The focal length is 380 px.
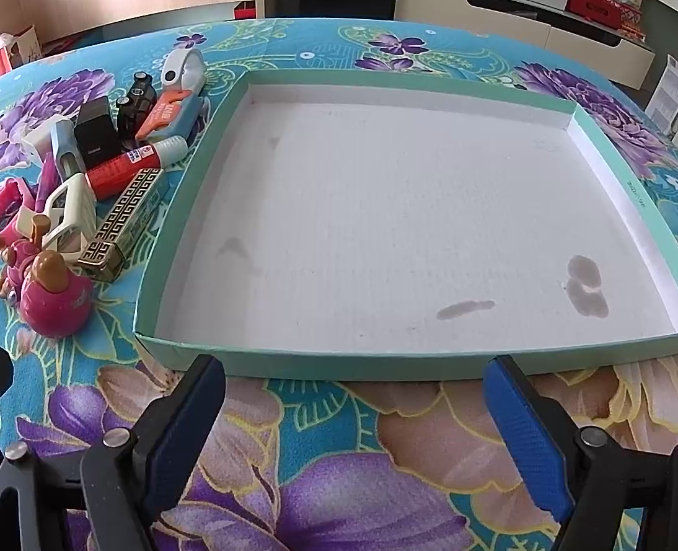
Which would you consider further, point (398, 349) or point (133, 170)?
point (133, 170)

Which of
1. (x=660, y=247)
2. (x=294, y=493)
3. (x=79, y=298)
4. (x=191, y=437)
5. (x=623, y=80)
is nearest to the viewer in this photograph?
(x=191, y=437)

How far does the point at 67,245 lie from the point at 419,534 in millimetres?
237

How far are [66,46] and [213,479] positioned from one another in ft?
5.840

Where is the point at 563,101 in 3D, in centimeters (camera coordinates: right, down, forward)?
(19.8, -15.2, 26.8)

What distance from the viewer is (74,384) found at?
0.144 m

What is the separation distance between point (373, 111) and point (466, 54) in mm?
192

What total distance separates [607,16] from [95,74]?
1909 mm

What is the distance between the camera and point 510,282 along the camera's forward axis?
18.5cm

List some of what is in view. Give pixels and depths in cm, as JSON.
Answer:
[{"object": "table", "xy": [341, 508], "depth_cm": 12.4}, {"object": "patterned bar", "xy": [121, 223], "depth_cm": 18.7}, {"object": "shallow teal tray", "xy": [639, 198], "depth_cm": 20.3}, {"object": "red glue stick", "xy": [131, 164], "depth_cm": 21.8}, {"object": "pink toy dog", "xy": [50, 291], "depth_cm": 13.8}]

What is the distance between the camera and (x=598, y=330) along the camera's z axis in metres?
0.169

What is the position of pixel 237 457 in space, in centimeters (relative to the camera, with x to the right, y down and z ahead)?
(-4.1, 7.2, 13.5)

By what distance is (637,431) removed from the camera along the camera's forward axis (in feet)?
0.437

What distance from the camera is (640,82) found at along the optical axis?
49.08 inches

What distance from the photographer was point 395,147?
25.1 centimetres

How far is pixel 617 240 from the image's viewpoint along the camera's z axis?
0.678ft

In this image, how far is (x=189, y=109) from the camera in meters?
0.263

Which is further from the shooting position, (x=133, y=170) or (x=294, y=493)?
(x=133, y=170)
